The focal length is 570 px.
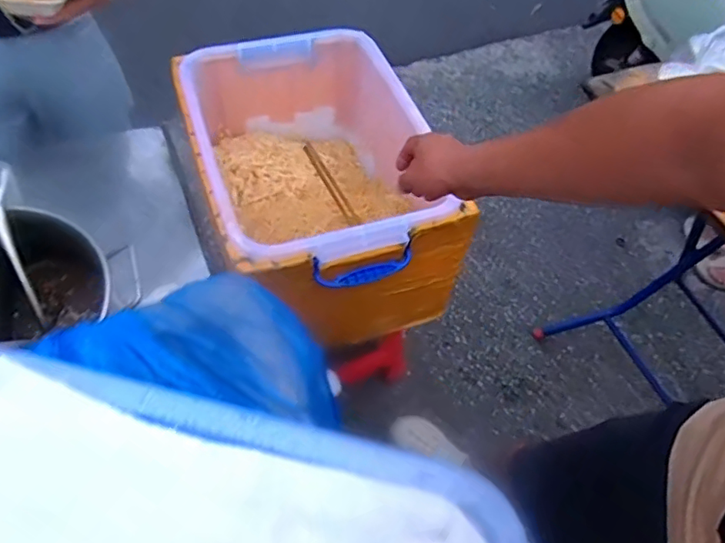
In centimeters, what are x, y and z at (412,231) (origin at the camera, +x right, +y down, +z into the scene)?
(7.4, -6.0, 84.7)

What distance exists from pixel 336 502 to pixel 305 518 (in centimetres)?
2.5

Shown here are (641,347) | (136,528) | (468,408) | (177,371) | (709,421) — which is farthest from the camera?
(641,347)

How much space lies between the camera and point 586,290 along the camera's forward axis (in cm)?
178.5

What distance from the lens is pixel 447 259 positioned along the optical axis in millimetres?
947

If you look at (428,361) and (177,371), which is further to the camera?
(428,361)

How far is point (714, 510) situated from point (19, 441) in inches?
21.83

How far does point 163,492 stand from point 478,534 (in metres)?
0.231

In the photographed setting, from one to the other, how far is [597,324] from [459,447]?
0.589m

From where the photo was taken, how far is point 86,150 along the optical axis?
1200mm

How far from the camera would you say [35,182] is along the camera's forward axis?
3.897ft

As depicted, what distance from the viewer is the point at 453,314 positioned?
5.487ft

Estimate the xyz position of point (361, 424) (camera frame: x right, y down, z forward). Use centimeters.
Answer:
(-0.3, 37.2, 137.8)

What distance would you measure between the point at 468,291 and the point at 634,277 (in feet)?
1.914

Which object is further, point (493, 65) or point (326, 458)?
point (493, 65)

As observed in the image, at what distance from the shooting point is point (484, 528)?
0.424 metres

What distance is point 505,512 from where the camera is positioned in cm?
43.1

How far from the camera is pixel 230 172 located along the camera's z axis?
3.492 feet

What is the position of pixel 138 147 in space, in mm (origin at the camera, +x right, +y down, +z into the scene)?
(-444, -247, 1123)

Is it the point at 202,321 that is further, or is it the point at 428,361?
the point at 428,361

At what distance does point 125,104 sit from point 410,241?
769 millimetres

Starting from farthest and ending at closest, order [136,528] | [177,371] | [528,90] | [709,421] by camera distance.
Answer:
[528,90]
[709,421]
[177,371]
[136,528]

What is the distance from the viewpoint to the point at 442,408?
57.75 inches
